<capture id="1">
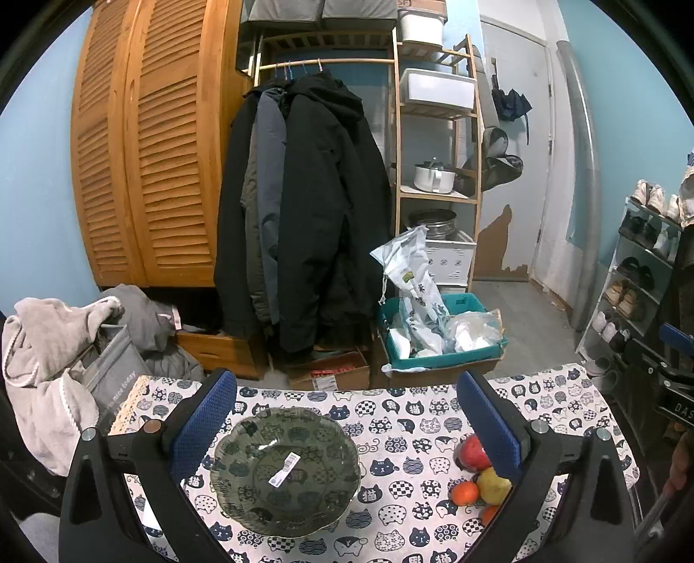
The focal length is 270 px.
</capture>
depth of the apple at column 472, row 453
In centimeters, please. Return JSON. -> {"value_cm": 34}
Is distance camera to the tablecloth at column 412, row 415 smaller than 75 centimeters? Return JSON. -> {"value": true}
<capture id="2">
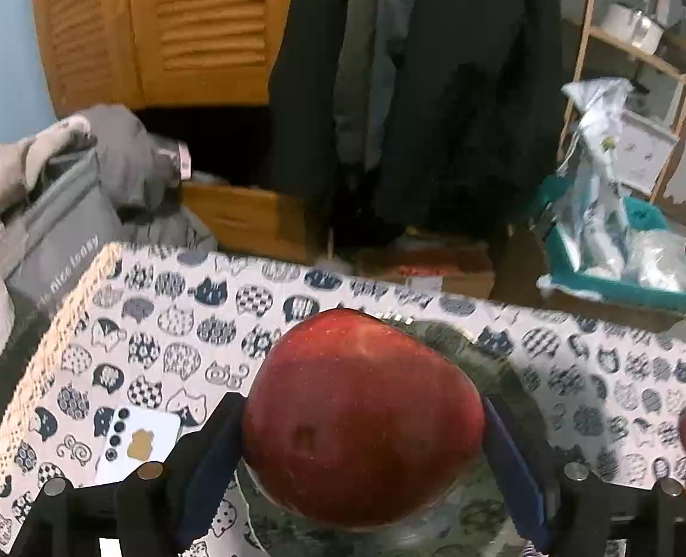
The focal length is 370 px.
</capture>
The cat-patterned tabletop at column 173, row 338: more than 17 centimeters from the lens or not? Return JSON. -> {"value": true}
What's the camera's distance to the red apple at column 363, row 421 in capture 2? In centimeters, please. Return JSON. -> {"value_cm": 8}
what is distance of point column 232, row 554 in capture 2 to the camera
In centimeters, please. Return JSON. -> {"value_cm": 22}
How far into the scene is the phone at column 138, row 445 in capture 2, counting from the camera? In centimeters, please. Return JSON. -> {"value_cm": 27}
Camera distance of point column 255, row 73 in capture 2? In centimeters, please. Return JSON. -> {"value_cm": 57}
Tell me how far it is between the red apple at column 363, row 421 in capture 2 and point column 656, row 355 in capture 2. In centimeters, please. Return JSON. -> {"value_cm": 46}
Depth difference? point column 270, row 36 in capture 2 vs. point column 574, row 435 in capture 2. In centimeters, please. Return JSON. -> {"value_cm": 26}
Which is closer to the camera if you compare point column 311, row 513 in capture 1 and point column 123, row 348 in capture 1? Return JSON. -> {"value": "point column 311, row 513 in capture 1"}
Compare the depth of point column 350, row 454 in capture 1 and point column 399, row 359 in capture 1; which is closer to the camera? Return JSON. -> {"value": "point column 350, row 454 in capture 1"}
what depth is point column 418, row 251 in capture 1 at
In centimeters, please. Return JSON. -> {"value_cm": 74}
